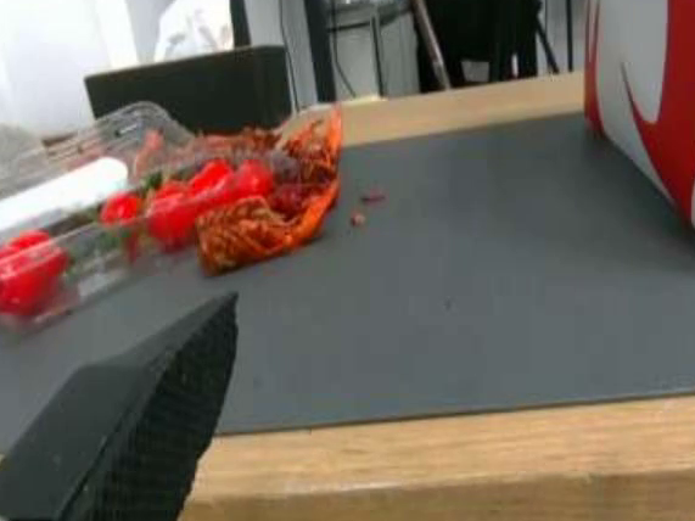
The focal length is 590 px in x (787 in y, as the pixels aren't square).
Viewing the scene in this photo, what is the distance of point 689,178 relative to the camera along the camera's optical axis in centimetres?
25.7

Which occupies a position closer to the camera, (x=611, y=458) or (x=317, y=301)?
(x=611, y=458)

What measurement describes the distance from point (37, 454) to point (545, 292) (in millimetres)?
214

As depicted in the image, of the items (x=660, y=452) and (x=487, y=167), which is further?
(x=487, y=167)

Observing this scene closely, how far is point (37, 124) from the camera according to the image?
915mm

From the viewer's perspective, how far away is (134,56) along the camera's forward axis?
890 millimetres

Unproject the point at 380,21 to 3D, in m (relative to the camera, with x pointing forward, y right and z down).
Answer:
(1.968, 0.117, -0.595)

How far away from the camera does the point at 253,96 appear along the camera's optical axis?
0.77 metres

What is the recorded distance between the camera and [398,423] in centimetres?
19.9

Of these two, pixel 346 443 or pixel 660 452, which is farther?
pixel 346 443

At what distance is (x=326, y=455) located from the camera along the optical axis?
193 millimetres

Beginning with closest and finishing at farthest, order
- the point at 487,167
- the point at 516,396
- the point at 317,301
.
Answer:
the point at 516,396, the point at 317,301, the point at 487,167

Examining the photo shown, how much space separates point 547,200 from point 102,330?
0.26 m

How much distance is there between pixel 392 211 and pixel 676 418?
0.25 metres

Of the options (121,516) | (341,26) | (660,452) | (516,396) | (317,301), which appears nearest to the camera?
(121,516)

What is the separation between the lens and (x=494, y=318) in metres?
0.24

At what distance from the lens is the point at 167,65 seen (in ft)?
2.52

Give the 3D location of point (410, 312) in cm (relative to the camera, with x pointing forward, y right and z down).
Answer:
(26.5, 3.0, 1.8)

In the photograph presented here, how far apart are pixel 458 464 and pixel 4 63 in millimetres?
959

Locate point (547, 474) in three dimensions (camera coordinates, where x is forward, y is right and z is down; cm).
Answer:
(16.1, 5.7, 4.6)

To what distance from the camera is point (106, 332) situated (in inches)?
12.62

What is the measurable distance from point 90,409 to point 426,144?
0.48 meters

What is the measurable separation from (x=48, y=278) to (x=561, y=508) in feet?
0.97
